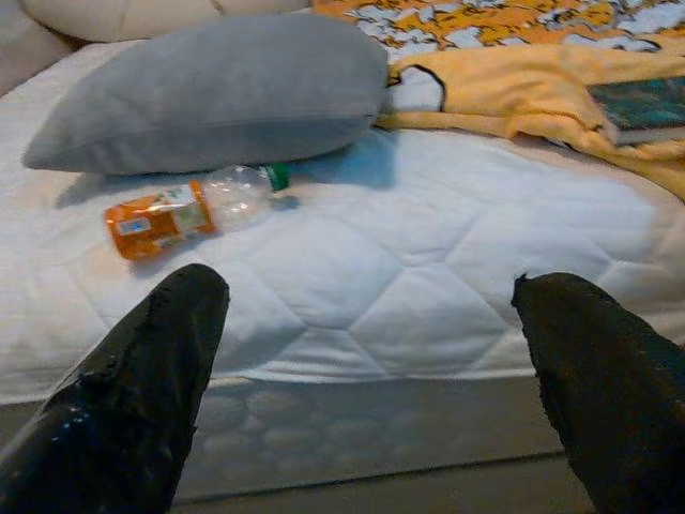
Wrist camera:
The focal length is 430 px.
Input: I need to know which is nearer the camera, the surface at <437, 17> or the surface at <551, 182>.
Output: The surface at <551, 182>.
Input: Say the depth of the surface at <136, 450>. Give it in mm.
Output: 60 millimetres.
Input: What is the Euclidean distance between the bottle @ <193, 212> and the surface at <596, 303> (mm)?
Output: 363 millimetres.
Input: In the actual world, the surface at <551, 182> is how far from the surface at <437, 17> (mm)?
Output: 615 millimetres.
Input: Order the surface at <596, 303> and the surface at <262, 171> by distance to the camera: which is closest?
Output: The surface at <596, 303>.
